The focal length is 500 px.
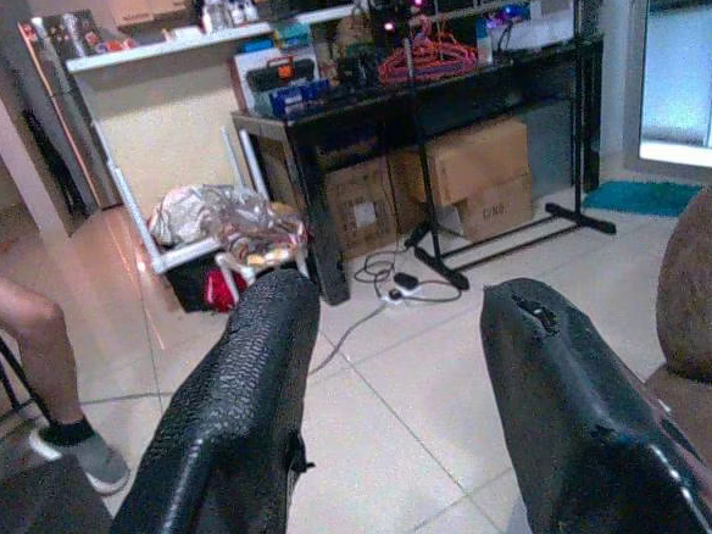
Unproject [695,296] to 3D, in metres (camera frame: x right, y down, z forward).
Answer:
(0.455, 0.040, 0.664)

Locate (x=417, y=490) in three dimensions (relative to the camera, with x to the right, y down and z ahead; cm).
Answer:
(13.4, 48.2, 108.2)

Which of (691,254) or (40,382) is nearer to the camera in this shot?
(691,254)

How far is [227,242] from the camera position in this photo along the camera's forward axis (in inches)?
66.37

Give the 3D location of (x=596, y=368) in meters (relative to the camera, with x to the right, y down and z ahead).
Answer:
(0.032, 0.013, 0.065)

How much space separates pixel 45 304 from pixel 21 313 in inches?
1.96

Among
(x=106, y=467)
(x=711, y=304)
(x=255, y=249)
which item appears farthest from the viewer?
(x=255, y=249)

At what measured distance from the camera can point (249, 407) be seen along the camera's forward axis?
0.061 m

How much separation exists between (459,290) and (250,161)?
0.915 meters

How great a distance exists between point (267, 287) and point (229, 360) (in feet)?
0.081

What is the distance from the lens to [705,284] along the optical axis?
2.151 feet

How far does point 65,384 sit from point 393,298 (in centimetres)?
98.5

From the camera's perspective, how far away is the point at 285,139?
1579 mm

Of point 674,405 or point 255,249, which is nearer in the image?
point 674,405

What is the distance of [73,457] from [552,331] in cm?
111.8

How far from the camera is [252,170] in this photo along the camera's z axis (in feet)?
6.282

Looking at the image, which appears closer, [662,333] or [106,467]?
[662,333]

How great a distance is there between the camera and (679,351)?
702mm

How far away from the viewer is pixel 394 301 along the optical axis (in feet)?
5.629

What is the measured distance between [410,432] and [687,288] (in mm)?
741

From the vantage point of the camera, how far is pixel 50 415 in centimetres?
123.0

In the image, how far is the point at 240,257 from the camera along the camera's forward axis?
5.510 feet

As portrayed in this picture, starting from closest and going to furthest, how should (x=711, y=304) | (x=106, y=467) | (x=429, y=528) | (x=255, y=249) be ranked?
(x=711, y=304), (x=429, y=528), (x=106, y=467), (x=255, y=249)
